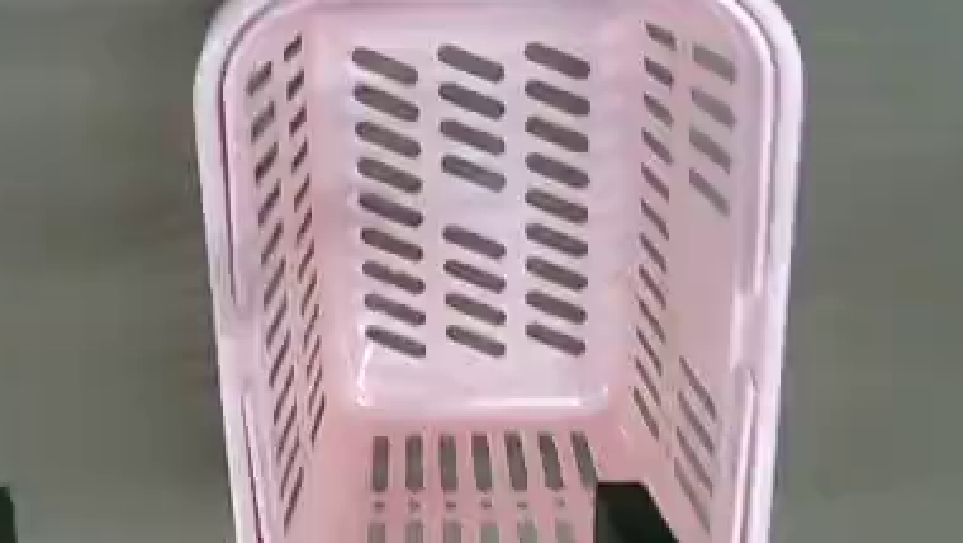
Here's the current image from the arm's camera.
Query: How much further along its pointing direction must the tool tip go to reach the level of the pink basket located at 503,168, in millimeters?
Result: 331 mm or so.
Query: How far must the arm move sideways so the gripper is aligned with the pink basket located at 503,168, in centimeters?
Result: From here, 7.3 cm right.
